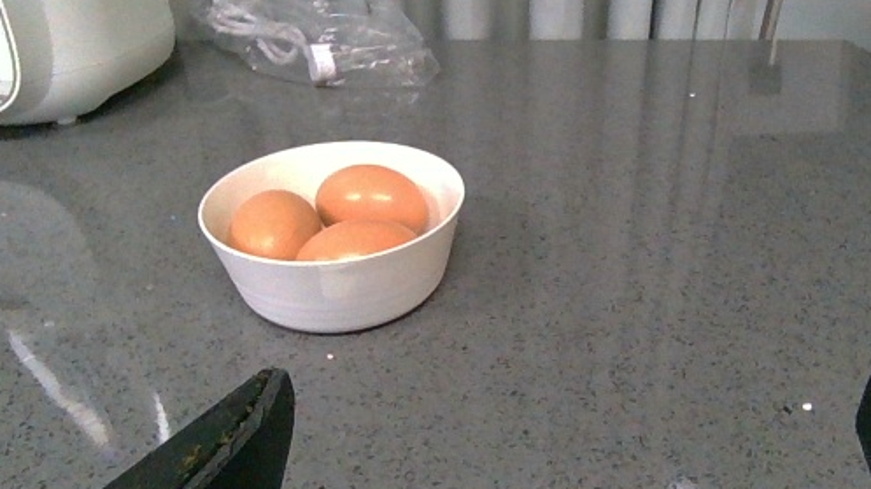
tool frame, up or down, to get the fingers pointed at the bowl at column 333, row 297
down
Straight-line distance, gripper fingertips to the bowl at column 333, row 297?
20.5 cm
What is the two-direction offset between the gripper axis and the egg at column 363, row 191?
left 7.9 cm, then down 8.3 cm
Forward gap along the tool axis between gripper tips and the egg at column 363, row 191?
23.2 cm
